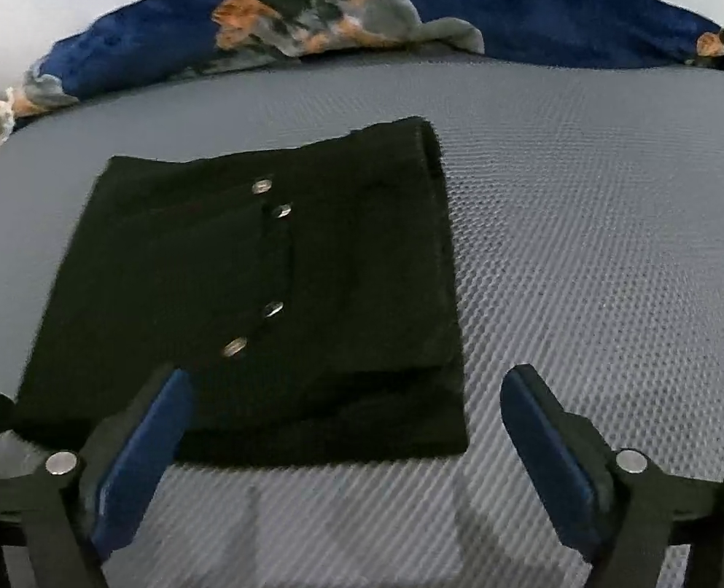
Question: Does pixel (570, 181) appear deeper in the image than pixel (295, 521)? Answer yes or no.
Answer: Yes

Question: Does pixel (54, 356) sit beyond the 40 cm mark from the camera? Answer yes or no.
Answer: No

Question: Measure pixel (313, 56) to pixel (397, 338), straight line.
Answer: 40.9 cm

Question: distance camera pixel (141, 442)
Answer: 8.2 cm

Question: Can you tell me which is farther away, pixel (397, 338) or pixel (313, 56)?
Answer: Pixel (313, 56)

